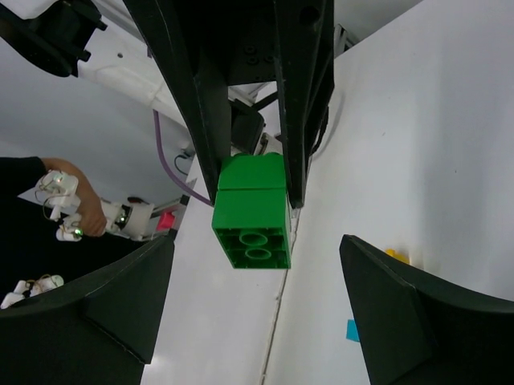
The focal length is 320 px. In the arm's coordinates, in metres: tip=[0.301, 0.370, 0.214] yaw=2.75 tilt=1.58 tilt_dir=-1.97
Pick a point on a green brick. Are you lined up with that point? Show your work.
Green brick: at (250, 218)
Spot straight below the gripper: (256, 242)
Error right in the picture ≈ 0.012 m
Error up in the picture ≈ -0.001 m
Picture right, in the arm's axes = (cos(yaw), sin(yaw)) = (cos(2.75), sin(2.75)) = (-0.924, 0.382)
Picture up, in the arm's axes = (-sin(yaw), cos(yaw)) = (-0.382, -0.924)
Move = error right × picture right + error up × picture up = 0.012 × (-0.924, 0.382) + (-0.001) × (-0.382, -0.924) = (-0.011, 0.006) m
Goal = tip + move = (0.301, 0.370) + (-0.011, 0.006) = (0.290, 0.376) m
Distance to move = √((-0.011)² + 0.006²) = 0.013 m
Lined up (within 0.02 m)? 0.013 < 0.02, so yes
